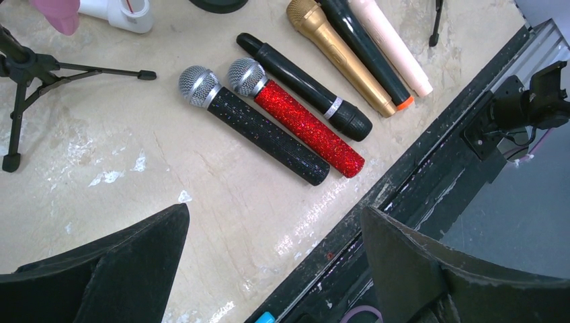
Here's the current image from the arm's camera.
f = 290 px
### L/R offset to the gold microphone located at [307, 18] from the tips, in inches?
That's 1.4in to the right.

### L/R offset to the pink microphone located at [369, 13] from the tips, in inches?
That's 5.3in to the right.

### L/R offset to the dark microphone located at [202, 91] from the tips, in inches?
That's 3.9in to the left.

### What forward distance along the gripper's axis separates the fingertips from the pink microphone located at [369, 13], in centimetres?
Roughly 40.2cm.

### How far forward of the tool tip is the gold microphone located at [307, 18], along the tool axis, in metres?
Approximately 0.356m.

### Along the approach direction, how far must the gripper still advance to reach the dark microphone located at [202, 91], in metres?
It's 0.225m.

